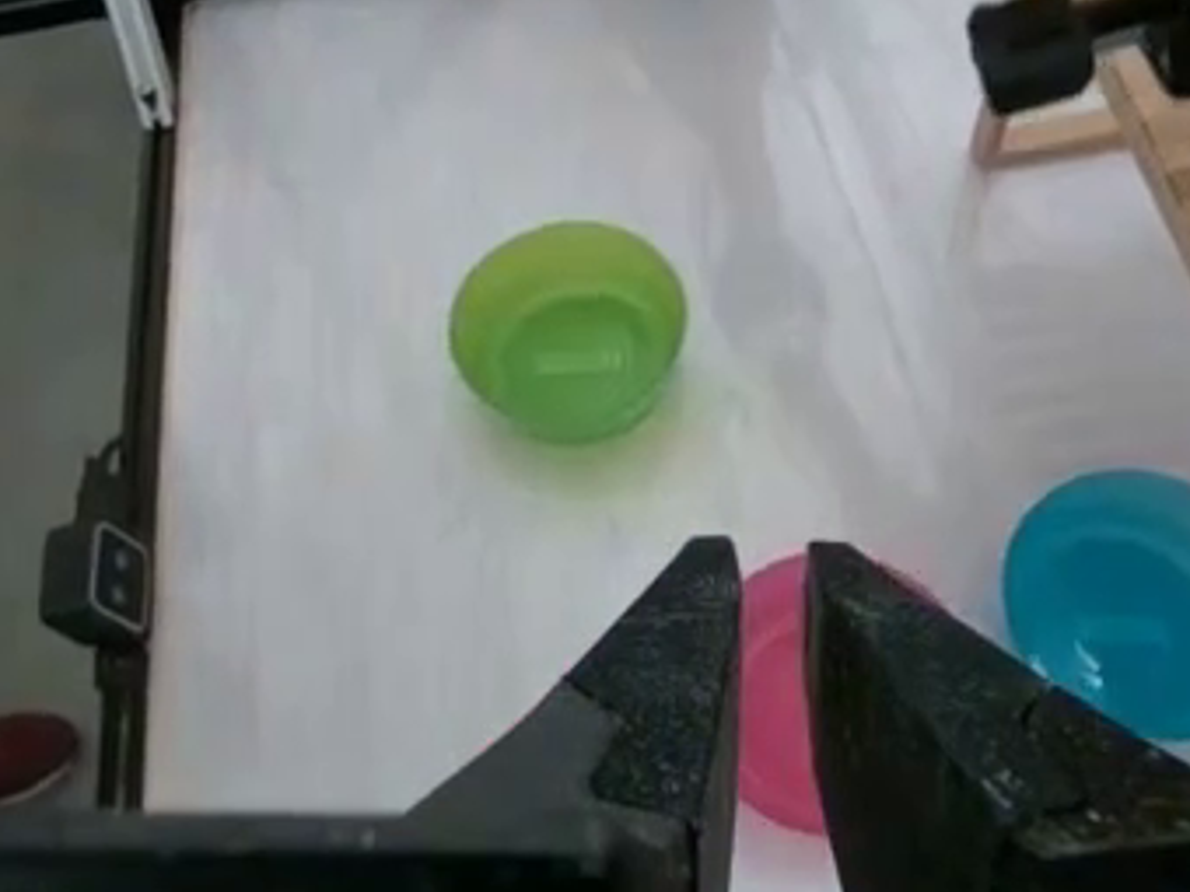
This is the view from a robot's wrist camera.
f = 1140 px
For the green bowl near column 572, row 299, the width is 12.0 centimeters.
The picture puts the pink bowl near column 775, row 690 at a depth of 52.7 centimeters.
Measured in 3D, the distance from the pink bowl near column 775, row 690 to the green bowl near column 572, row 299 is 24.0 centimeters.
